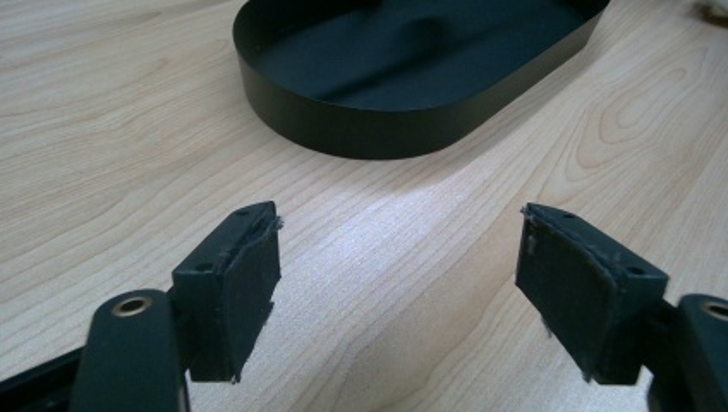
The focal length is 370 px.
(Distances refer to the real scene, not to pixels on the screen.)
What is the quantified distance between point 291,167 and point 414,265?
0.08 metres

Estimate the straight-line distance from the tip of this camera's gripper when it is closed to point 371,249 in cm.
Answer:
4.3

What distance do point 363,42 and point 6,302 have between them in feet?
0.75

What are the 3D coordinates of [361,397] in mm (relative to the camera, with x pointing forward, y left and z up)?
(120, 1, -62)

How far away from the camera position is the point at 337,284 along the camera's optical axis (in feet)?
0.47

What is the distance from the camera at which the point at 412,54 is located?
0.25 meters

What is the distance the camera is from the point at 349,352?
0.13 metres

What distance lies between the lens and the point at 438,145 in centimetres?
19.0

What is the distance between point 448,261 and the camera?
0.15 m

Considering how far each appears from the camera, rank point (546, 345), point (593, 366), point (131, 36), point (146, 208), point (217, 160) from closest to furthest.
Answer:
1. point (593, 366)
2. point (546, 345)
3. point (146, 208)
4. point (217, 160)
5. point (131, 36)

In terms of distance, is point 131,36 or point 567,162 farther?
point 131,36

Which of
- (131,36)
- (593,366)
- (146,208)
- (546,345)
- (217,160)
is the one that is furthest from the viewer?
(131,36)

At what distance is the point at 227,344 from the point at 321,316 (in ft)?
0.22

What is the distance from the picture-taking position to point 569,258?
0.08 meters

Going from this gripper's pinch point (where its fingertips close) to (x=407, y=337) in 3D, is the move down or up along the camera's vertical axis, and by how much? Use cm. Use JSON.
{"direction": "down", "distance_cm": 3.9}

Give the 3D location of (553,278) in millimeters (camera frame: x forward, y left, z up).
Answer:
(83, -43, -16)

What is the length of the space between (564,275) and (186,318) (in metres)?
0.08

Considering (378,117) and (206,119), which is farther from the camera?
(206,119)

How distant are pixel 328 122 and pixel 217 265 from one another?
11.3 cm

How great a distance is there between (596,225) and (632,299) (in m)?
0.12

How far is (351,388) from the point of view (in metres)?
0.12

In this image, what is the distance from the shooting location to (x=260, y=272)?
8.9 centimetres

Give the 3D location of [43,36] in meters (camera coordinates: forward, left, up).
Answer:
(0.233, 0.201, 0.107)

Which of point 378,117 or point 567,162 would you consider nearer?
point 378,117

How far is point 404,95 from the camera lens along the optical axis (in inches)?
8.73

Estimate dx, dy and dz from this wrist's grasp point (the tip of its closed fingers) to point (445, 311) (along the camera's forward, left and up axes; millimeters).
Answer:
(26, -21, -32)

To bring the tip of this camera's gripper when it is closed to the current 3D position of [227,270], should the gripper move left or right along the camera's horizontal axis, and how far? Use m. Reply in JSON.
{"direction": "left", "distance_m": 0.035}
